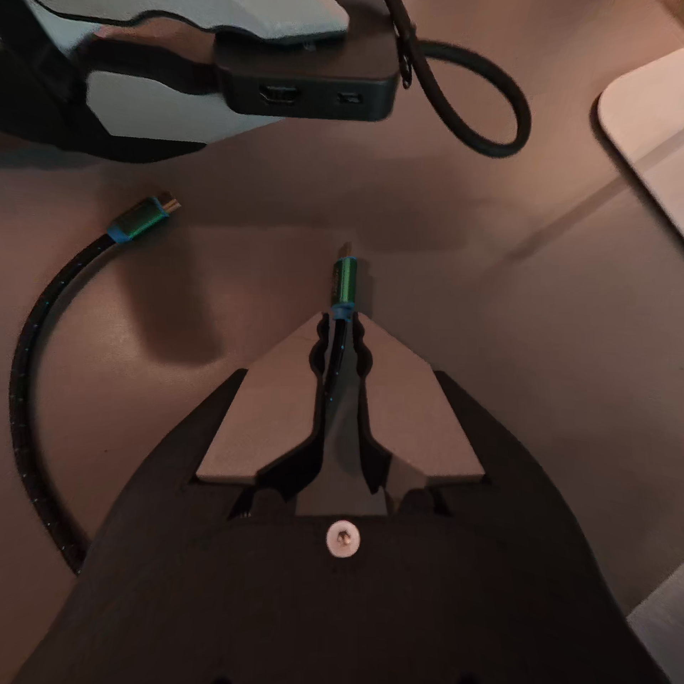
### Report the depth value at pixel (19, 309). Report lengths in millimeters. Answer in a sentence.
The depth of pixel (19, 309) is 166 mm.

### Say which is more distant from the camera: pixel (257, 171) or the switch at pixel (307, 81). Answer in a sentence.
In this photo, of pixel (257, 171) and the switch at pixel (307, 81), the more distant one is pixel (257, 171).

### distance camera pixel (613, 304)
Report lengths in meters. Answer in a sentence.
From the viewpoint of this photo, pixel (613, 304) is 0.167 m away.

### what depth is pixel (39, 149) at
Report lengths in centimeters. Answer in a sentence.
Seen from the camera, pixel (39, 149) lies at a depth of 18.3 cm.

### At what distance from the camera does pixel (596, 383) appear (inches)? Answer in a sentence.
Relative to the camera, pixel (596, 383) sits at a depth of 6.3 in.

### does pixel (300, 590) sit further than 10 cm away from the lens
No.

